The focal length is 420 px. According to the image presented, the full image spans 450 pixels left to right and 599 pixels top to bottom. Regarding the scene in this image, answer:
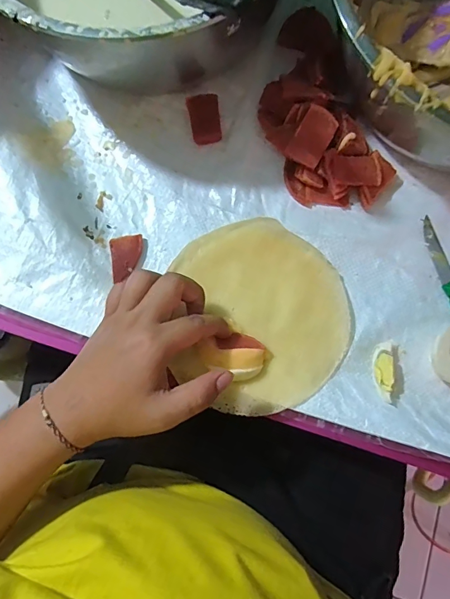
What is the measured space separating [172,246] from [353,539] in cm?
31.6

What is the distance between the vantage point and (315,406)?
0.355 metres

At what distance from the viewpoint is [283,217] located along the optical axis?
15.39 inches

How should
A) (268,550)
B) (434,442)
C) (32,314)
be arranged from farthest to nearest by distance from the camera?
(32,314), (434,442), (268,550)

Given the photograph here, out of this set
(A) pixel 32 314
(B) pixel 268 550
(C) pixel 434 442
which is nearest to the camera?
(B) pixel 268 550

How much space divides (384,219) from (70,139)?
0.313m

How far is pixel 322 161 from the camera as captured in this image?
1.242 feet

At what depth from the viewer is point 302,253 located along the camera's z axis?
38.4 centimetres

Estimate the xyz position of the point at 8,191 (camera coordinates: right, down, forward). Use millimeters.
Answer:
(-200, -100, 383)

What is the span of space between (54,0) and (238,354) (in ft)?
1.274

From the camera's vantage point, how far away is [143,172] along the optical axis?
400 mm

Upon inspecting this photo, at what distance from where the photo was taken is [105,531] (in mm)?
291

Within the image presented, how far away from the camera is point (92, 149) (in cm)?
40.7

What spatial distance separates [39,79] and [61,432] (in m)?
0.346

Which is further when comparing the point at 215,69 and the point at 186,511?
the point at 215,69

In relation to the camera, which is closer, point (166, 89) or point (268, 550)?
point (268, 550)

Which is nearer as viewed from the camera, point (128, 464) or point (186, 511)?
point (186, 511)

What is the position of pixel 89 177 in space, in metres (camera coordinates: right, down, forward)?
(-0.131, -0.118, 0.401)

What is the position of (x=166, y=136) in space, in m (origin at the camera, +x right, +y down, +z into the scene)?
(-0.057, -0.159, 0.405)

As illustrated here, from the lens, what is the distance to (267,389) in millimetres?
362

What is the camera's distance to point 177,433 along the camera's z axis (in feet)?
1.335

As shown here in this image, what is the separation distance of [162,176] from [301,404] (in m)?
0.247

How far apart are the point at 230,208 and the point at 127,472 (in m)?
0.270
